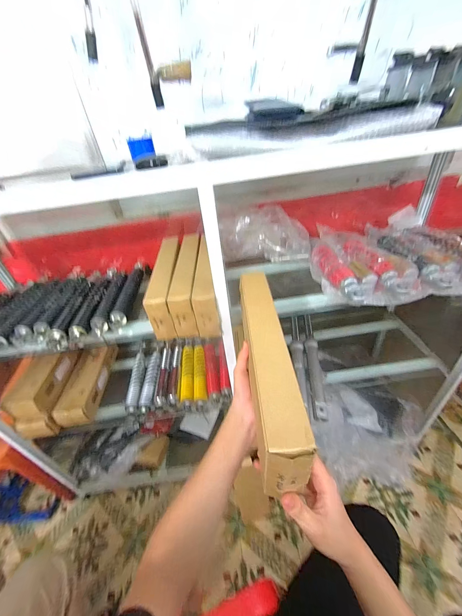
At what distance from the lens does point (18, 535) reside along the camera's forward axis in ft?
3.31

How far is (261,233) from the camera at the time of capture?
2.670 feet

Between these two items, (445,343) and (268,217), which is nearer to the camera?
(268,217)

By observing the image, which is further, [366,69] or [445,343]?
[445,343]

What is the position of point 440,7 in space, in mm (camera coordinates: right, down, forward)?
(538, -773, 638)

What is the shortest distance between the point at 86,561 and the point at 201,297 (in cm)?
112.4

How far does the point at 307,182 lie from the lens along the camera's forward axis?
87.5 centimetres

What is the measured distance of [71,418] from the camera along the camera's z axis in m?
0.81

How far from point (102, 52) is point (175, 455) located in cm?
135.9

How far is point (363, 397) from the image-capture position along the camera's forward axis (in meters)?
1.02

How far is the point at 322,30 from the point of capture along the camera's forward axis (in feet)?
2.15

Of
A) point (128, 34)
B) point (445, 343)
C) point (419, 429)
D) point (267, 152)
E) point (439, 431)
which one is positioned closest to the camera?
point (267, 152)

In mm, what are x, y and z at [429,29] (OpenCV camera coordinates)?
(527, -739, 658)

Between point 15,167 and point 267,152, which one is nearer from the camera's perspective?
point 267,152

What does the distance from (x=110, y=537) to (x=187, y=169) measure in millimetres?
1312

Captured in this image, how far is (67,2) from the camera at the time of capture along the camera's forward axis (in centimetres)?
57.7

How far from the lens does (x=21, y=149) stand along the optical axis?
71.2 cm

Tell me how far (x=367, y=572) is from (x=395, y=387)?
2.910ft

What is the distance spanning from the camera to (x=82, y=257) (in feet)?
3.02

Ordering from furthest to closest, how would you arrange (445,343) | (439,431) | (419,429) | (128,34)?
(439,431), (419,429), (445,343), (128,34)

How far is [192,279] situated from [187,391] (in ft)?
1.47

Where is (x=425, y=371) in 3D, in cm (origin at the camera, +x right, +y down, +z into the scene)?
(72.6, 23.6, 92.7)

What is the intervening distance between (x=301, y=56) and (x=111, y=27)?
49.1cm
